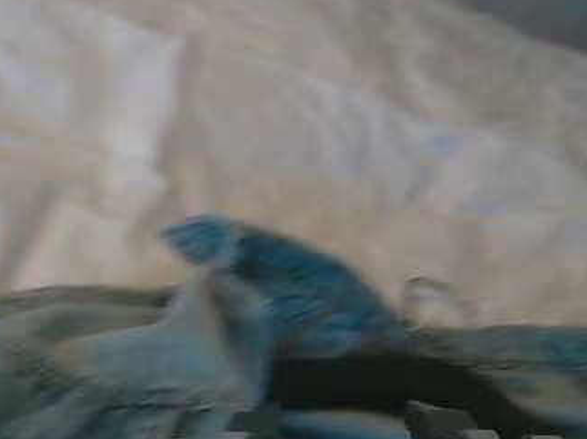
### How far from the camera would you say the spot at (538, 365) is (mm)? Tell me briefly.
About 489 mm from the camera.

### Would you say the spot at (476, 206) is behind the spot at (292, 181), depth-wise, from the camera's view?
yes

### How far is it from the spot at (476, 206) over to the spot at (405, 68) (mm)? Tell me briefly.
Roughly 344 mm in a straight line.

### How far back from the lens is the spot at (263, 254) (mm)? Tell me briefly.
359 mm from the camera.

